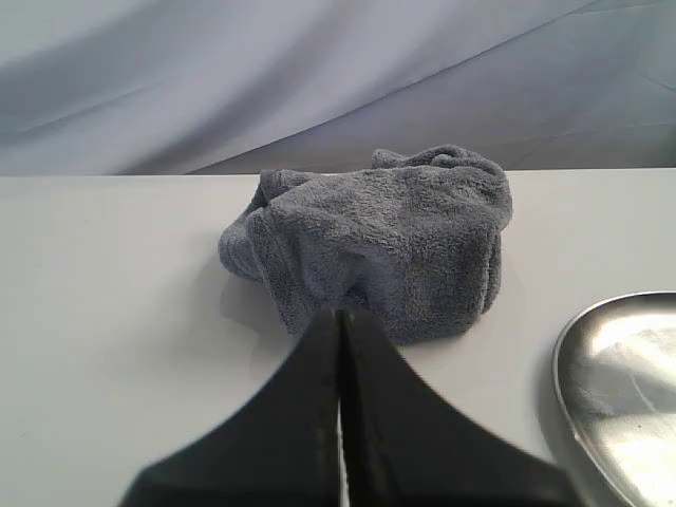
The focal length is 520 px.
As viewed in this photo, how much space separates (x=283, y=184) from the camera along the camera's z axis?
448 millimetres

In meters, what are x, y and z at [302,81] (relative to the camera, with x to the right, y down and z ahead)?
(-0.066, -0.296, 1.042)

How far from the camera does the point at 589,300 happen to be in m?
0.438

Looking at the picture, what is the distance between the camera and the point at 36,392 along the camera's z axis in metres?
0.372

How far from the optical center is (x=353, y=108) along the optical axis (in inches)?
42.32

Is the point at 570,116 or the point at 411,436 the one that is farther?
the point at 570,116

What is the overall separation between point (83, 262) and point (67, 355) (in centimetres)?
14.2

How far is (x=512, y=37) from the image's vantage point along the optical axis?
102.1 cm

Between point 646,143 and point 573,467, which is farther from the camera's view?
point 646,143

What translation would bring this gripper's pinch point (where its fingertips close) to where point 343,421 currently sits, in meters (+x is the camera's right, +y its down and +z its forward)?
(0.000, 0.009, -0.008)

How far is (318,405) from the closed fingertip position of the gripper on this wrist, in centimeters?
4.3

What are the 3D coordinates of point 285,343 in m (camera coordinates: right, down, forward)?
(-0.039, 0.089, 0.406)

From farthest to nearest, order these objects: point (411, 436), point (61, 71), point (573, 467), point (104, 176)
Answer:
1. point (61, 71)
2. point (104, 176)
3. point (573, 467)
4. point (411, 436)

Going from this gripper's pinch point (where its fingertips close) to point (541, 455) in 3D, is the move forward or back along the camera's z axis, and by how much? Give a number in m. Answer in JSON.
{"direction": "forward", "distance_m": 0.189}

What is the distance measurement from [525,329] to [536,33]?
80.2 cm

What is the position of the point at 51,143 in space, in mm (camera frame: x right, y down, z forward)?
(-593, -181, 1095)

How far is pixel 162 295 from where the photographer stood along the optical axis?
467 millimetres

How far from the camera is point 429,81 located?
1053 mm

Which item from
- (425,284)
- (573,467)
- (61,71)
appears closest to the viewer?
(573,467)

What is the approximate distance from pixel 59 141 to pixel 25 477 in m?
0.934

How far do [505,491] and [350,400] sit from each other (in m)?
0.062

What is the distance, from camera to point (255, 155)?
3.702ft

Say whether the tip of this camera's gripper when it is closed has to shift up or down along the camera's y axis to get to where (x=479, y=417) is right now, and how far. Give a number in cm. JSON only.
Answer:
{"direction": "down", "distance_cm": 8.8}

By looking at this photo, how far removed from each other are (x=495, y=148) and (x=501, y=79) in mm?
144

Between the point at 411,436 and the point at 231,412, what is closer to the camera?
the point at 411,436

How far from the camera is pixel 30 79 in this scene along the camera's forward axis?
1.015 m

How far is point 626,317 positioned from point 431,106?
74.5cm
